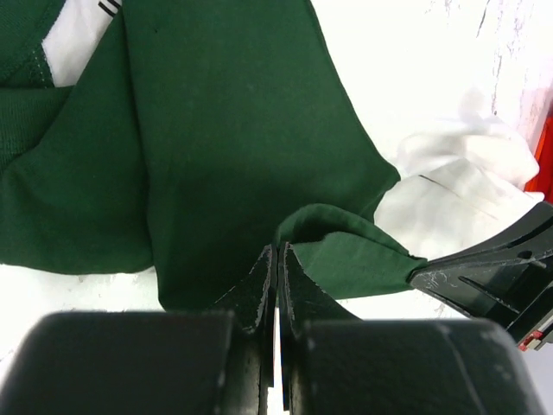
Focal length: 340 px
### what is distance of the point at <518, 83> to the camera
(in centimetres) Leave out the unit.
45.7

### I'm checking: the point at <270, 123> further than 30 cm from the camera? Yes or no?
No

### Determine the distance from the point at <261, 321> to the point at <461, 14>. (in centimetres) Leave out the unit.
38.6

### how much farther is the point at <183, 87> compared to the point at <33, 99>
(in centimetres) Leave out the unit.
3.5

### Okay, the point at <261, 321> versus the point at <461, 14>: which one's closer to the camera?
point at <261, 321>

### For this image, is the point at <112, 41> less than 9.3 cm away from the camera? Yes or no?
No

